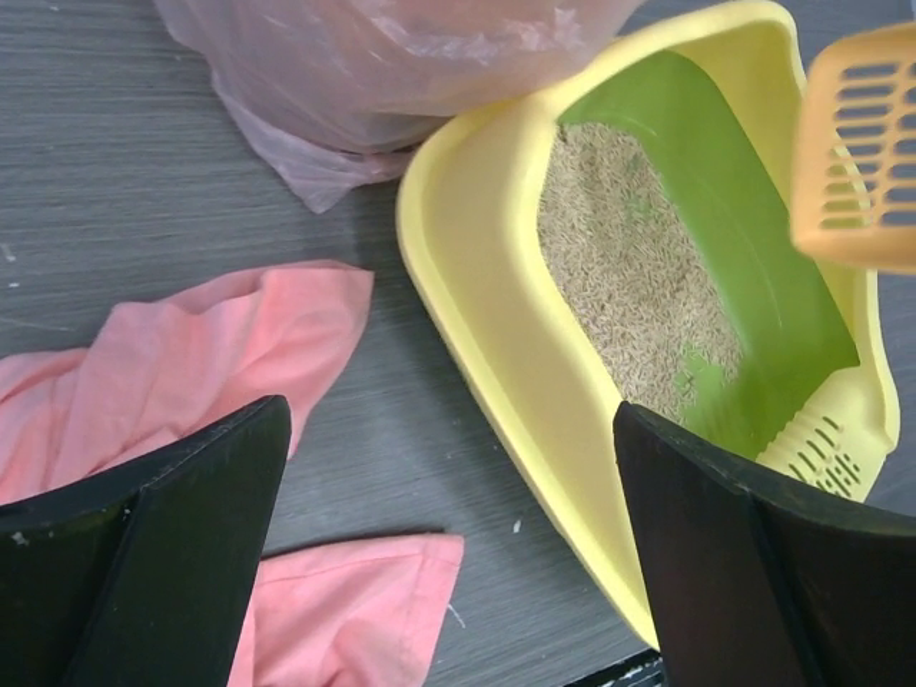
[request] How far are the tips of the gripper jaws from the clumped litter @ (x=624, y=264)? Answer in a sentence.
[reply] The clumped litter @ (x=624, y=264) is 32.2 centimetres away.
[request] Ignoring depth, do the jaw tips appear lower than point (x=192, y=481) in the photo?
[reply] No.
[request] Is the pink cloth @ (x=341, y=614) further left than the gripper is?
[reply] Yes
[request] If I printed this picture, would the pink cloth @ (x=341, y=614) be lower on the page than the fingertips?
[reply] Yes.
